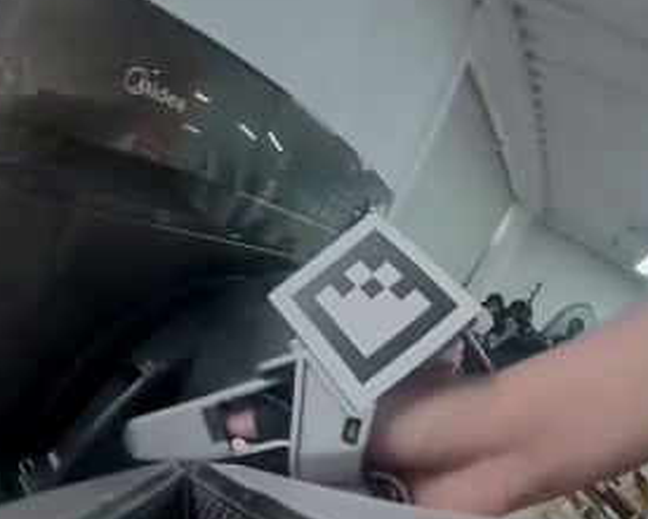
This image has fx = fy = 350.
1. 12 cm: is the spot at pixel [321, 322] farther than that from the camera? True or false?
true
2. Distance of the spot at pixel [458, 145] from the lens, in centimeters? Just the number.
312.3
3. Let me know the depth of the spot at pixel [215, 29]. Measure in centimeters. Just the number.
101.0
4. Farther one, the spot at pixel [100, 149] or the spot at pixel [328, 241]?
spot at pixel [328, 241]
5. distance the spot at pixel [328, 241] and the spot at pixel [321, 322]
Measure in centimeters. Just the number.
30.8
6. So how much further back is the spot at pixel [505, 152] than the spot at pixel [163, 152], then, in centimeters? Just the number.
387.5
